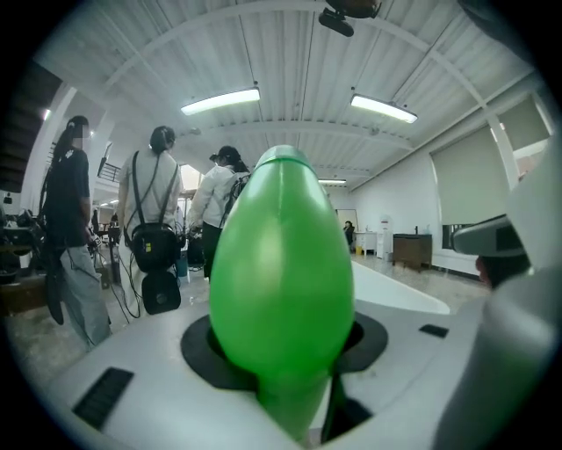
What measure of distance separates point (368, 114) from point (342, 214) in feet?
11.670

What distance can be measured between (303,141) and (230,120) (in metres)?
1.673

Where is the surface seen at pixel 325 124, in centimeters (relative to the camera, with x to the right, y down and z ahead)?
(81.5, -195.6, 213.4)

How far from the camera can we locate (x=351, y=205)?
4.831m

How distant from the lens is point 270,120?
2.161m

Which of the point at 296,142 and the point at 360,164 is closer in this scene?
the point at 296,142

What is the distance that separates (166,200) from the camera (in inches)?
25.21

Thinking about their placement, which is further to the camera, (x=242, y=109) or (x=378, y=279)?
(x=242, y=109)

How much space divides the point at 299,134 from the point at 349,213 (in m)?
3.492

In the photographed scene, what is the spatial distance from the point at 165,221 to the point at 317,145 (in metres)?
3.395

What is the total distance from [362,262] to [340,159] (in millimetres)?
3017

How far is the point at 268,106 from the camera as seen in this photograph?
5.947 feet

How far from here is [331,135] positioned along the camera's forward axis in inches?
99.69

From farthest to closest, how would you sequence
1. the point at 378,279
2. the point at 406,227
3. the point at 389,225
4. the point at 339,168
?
the point at 339,168 → the point at 389,225 → the point at 406,227 → the point at 378,279

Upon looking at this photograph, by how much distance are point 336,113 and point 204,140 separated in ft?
8.888

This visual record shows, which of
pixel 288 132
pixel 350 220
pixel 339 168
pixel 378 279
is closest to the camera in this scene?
pixel 378 279

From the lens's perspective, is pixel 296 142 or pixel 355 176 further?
pixel 355 176

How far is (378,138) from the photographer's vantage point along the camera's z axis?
212.2 centimetres

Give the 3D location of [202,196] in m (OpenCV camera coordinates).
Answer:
(-0.566, -0.204, 0.837)

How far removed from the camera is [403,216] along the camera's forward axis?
2929 millimetres

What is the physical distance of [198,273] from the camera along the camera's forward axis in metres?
2.305

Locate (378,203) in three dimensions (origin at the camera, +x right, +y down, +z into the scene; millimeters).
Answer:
(3246, -756, 3948)

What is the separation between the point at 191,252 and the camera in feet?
8.025
